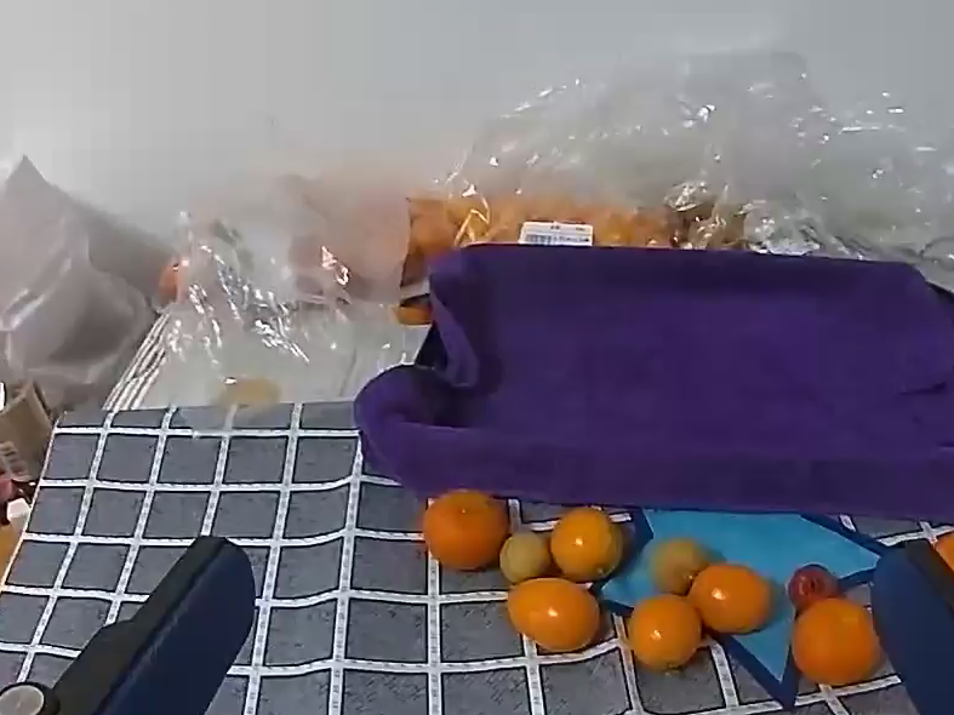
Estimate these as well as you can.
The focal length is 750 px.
The larger orange at (464, 526) and the purple towel at (620, 378): which one is nearer to the camera? Comparing the larger orange at (464, 526) with the purple towel at (620, 378), the nearer to the camera is the larger orange.
Tell me if the larger orange at (464, 526) is wider than 4 inches. Return a boolean. False
How much distance lies between the yellow-green round fruit at (525, 553) and the purple towel at (620, 378), point to point? Use inches. No need to be exact. The straight-line distance between the yellow-green round fruit at (525, 553) and the purple towel at (620, 378) is 6 inches.
